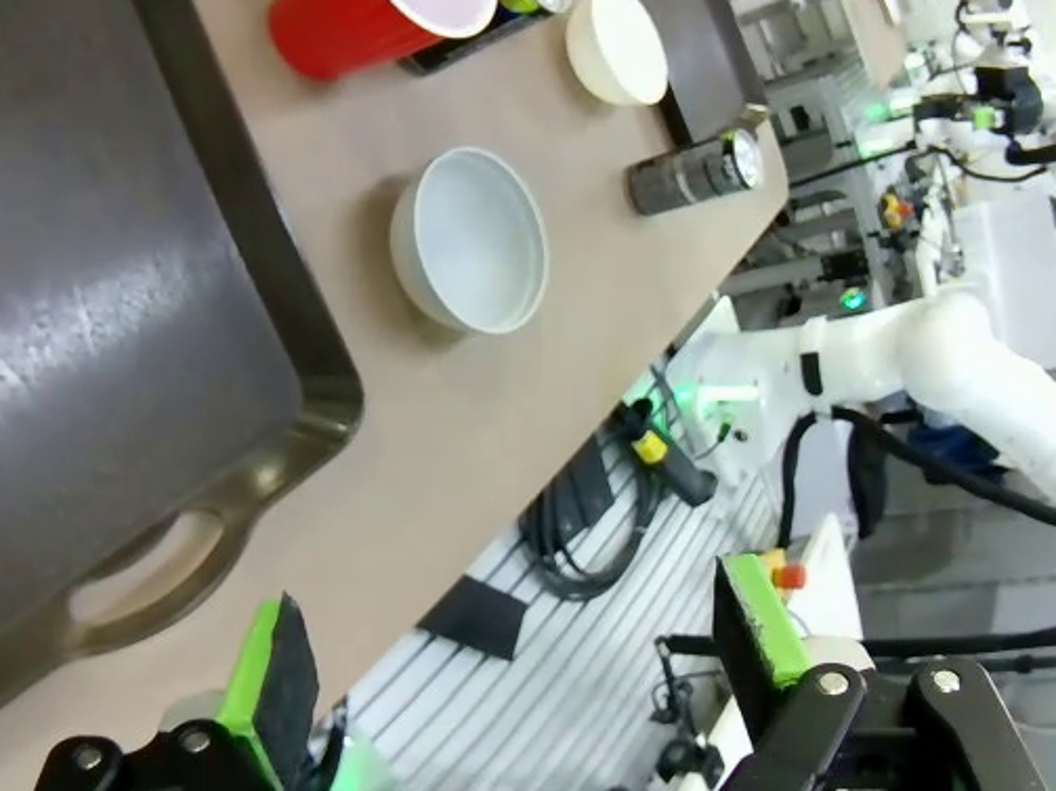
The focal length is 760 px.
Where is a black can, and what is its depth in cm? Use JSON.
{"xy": [679, 177], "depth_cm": 61.5}
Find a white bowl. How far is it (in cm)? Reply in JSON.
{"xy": [465, 238], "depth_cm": 48.6}
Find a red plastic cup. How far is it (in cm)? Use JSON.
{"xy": [385, 7], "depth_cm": 34.8}
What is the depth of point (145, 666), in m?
0.319
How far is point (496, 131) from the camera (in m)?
0.559
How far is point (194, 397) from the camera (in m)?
0.363
